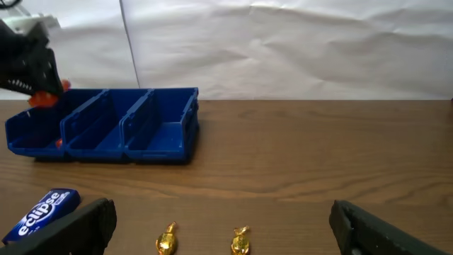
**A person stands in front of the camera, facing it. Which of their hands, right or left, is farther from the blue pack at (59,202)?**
left

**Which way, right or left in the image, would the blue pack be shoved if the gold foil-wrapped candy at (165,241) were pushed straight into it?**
left

